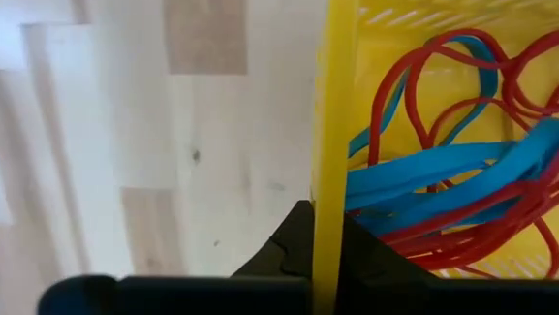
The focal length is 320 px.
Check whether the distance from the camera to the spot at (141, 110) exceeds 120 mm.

yes

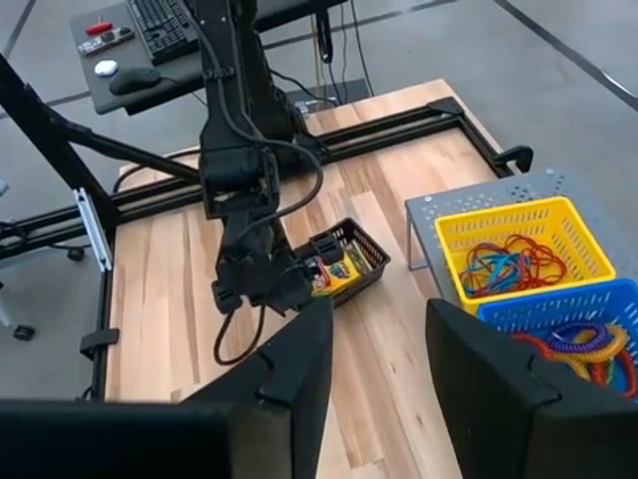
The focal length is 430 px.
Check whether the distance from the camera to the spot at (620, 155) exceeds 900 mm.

yes

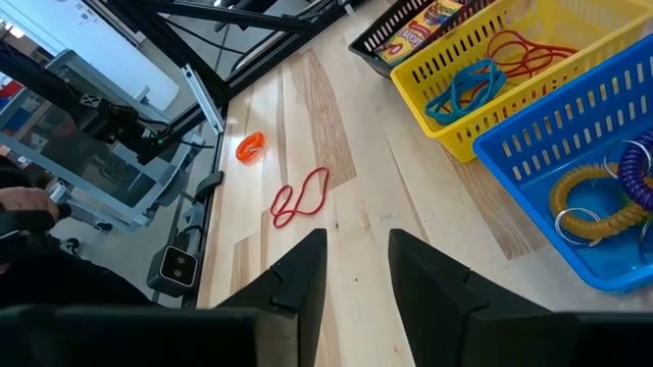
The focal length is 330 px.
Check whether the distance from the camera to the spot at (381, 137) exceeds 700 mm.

no

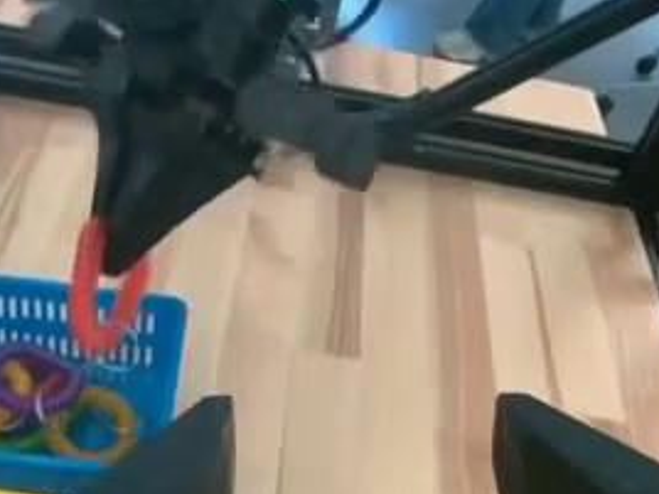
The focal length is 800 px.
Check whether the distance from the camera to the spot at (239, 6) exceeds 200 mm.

yes

